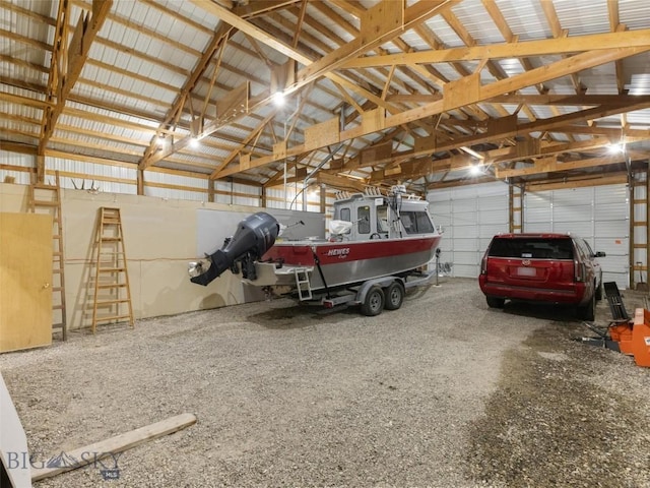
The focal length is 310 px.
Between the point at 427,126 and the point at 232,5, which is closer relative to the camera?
the point at 232,5

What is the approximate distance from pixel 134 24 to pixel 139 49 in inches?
22.9

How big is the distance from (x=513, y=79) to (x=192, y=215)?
629 centimetres

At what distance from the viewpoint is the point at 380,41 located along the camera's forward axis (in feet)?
12.0

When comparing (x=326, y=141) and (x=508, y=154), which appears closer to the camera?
(x=326, y=141)

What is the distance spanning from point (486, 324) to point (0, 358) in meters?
6.91

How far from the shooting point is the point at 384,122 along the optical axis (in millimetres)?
6352

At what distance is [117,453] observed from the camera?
2.10m

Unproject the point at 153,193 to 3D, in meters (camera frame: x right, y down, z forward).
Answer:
(-5.70, -1.67, 10.46)

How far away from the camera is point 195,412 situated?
2641 mm

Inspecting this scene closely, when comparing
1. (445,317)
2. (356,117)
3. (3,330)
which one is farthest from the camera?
(356,117)

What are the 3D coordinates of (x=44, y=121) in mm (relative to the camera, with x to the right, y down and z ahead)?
(-6509, -2837, 7281)

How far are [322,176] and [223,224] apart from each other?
423 centimetres

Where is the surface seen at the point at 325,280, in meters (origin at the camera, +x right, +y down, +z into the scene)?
(0.01, 0.63, 5.51)

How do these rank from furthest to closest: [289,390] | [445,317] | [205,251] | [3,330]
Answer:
[205,251] → [445,317] → [3,330] → [289,390]

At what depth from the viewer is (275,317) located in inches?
239

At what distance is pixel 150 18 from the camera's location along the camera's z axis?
5.82m

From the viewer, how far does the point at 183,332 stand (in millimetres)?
5074

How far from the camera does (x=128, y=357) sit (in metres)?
3.98

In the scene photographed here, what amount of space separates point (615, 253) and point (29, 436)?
1420 centimetres

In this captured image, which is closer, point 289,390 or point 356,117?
point 289,390

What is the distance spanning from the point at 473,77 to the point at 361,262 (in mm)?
3534

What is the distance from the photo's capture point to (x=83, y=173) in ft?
29.9
